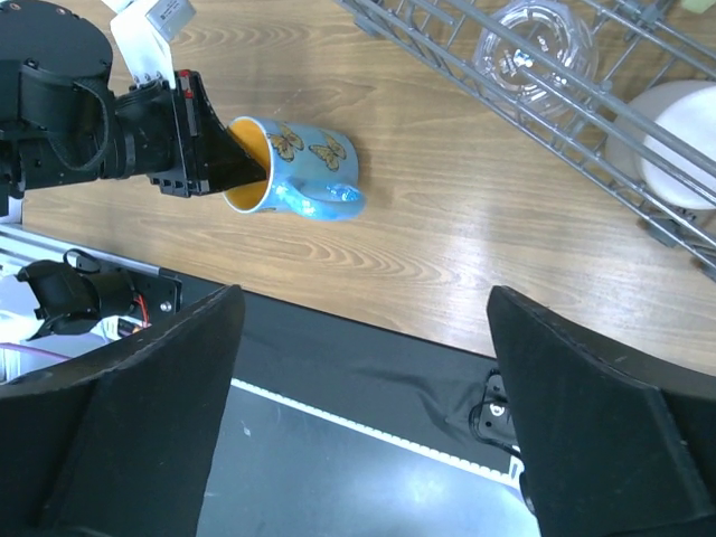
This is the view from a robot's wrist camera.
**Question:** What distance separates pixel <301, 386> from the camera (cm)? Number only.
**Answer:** 51.4

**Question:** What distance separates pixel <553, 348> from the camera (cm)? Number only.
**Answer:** 9.4

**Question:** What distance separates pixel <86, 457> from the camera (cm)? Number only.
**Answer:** 6.7

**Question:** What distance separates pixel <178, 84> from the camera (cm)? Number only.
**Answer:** 34.6

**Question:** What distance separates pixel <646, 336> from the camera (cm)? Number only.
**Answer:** 38.6

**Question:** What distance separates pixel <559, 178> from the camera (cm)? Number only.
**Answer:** 40.8

